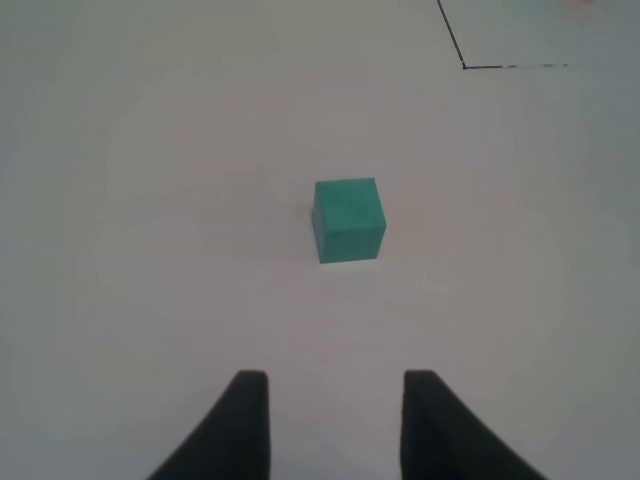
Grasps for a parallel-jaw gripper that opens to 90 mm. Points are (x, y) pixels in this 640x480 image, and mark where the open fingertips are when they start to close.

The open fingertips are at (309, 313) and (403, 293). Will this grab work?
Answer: No

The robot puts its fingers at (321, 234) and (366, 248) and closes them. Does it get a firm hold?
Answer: No

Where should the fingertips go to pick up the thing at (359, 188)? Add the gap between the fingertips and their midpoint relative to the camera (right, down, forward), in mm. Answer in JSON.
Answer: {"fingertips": [[300, 234], [389, 227]], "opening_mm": 61, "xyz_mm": [13, -8, 404]}

